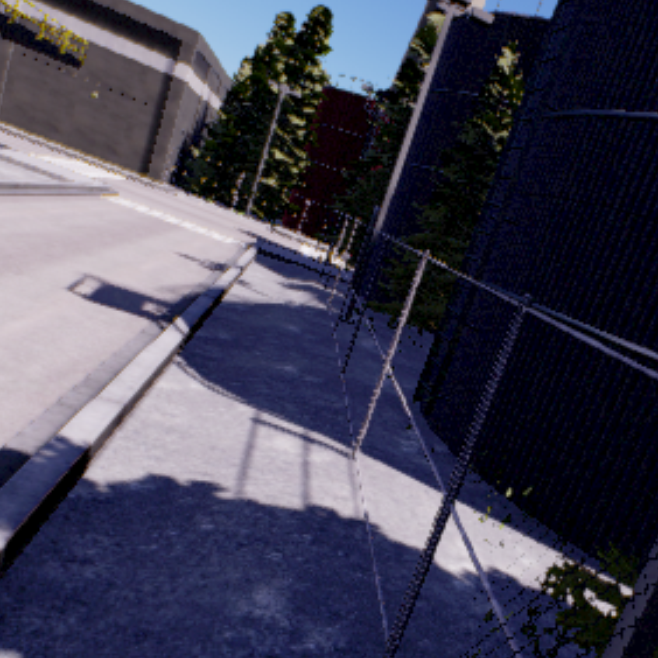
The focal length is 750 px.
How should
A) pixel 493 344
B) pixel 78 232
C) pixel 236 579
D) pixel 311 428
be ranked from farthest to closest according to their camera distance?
pixel 78 232
pixel 493 344
pixel 311 428
pixel 236 579

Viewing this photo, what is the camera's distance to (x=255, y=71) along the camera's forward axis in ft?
221

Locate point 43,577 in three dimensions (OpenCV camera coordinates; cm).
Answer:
(-226, 206, 641)

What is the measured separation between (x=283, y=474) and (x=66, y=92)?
56971 mm

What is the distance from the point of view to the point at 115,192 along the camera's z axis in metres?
42.1

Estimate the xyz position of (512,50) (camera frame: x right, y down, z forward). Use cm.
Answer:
(657, -951, 2707)

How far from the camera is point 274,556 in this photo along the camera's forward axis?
23.8 feet

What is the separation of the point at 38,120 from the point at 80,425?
188ft

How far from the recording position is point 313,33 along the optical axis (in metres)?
64.6

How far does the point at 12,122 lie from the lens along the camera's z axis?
6134cm

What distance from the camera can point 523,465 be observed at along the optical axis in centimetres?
1120

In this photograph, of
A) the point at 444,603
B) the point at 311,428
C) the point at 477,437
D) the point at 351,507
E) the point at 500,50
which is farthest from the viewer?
the point at 500,50

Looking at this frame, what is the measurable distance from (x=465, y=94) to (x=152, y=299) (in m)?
17.9

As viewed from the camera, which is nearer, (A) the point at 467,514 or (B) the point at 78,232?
(A) the point at 467,514

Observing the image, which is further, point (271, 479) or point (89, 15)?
point (89, 15)

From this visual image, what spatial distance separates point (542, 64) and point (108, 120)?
52.1 metres

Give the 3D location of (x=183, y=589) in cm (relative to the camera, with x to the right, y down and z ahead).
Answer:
(-120, 223, 641)

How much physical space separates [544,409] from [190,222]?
3255 cm

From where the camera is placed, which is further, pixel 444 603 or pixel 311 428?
pixel 311 428

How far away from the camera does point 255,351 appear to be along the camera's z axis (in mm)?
17250

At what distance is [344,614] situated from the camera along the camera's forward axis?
6.41m

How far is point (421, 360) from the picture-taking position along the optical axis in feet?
73.5

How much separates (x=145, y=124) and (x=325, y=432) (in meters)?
53.5
